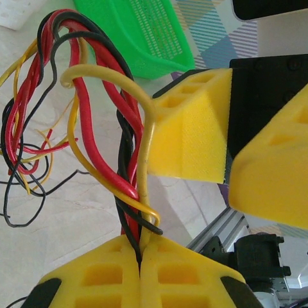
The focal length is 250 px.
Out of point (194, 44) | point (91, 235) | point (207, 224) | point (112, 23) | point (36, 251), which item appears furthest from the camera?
point (194, 44)

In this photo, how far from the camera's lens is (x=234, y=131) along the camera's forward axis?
0.132 meters

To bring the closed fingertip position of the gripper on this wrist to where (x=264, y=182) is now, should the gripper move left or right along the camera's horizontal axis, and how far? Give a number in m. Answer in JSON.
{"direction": "right", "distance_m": 0.031}

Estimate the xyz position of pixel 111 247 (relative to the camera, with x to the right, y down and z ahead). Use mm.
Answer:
(-14, 30, 79)

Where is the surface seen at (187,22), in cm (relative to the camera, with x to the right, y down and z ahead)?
(9.8, -39.0, 75.3)

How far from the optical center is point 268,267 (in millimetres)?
379

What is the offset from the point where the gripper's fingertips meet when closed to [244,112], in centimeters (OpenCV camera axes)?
(5.3, -5.7, 4.4)

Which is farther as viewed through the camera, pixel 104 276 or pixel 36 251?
pixel 36 251

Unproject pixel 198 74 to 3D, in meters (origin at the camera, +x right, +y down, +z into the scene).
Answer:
(0.021, -0.038, 0.123)

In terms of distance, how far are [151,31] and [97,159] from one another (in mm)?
629

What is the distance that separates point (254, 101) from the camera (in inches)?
5.32

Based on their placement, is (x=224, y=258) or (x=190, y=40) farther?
(x=190, y=40)

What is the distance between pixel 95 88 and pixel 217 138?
356 mm

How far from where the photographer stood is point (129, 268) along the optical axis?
6.7 centimetres

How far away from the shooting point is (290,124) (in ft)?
0.221

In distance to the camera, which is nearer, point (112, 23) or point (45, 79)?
point (45, 79)

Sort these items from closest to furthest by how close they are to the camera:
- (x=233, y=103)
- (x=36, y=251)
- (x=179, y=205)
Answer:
(x=233, y=103) → (x=36, y=251) → (x=179, y=205)

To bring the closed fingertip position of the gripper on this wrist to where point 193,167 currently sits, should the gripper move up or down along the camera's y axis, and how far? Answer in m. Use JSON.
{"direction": "up", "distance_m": 0.030}

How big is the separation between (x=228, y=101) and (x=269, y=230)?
700mm

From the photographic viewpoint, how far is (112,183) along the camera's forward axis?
0.075 metres

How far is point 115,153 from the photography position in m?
0.413

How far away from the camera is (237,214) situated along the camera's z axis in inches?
28.11

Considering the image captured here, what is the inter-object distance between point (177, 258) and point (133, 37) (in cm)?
62.1

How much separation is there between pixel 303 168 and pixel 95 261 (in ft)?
0.192

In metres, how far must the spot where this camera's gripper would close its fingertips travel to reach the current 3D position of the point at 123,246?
0.015

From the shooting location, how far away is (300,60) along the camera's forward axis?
117mm

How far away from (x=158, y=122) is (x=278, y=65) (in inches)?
2.89
